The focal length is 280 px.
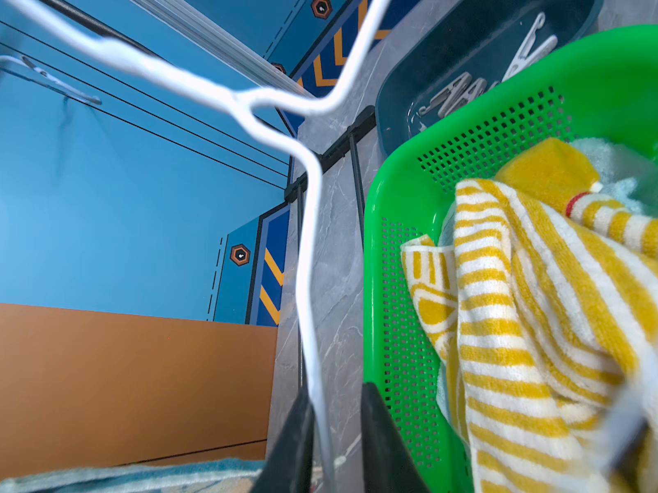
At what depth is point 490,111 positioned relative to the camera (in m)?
0.244

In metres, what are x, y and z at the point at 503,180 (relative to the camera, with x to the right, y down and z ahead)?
(0.160, -0.057, 0.247)

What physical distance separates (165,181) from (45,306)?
25.9cm

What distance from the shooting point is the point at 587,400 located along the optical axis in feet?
0.468

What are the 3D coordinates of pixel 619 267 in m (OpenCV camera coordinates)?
(0.149, 0.010, 0.135)

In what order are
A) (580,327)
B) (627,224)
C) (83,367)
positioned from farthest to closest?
(83,367) > (627,224) > (580,327)

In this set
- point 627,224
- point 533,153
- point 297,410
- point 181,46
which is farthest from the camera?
point 181,46

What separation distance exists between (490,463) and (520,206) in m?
0.167

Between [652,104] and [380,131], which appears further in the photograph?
[380,131]

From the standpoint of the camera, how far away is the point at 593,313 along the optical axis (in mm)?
127

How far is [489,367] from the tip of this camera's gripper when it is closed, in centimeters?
12.1

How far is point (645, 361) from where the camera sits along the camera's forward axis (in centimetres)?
11.0

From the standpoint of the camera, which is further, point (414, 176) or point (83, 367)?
point (83, 367)

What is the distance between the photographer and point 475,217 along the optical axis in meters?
0.220

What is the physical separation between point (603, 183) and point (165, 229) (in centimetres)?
62.2

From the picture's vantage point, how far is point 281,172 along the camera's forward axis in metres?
0.739

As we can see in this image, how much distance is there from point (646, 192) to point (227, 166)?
66.5cm

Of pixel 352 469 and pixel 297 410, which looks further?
pixel 352 469

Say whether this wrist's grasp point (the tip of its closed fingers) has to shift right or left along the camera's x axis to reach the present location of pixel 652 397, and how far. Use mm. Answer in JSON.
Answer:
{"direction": "right", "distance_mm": 126}

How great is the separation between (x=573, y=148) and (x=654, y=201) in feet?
0.221

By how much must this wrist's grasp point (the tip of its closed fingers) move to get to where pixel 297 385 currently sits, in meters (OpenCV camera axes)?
(-0.062, 0.195, 0.430)

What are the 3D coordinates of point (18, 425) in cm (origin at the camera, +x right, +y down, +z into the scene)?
(-39.9, 21.7, 37.7)

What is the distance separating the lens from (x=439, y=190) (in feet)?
1.122

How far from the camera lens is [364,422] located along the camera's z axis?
8.4 centimetres

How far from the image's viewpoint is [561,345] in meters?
0.141

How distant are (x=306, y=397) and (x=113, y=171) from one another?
58.9cm

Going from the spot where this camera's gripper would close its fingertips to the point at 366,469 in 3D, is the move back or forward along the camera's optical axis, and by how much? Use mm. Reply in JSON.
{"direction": "back", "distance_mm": 22}
